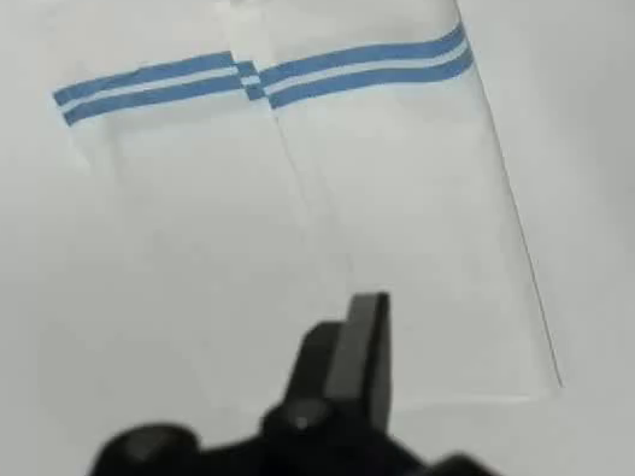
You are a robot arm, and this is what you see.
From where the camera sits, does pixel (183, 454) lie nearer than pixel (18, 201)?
yep
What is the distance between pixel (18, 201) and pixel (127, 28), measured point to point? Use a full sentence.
Measured point to point, pixel (18, 201) and pixel (127, 28) are 6.7 inches apart.
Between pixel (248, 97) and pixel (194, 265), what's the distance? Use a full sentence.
distance from pixel (248, 97) to pixel (194, 265) is roughly 5.6 inches
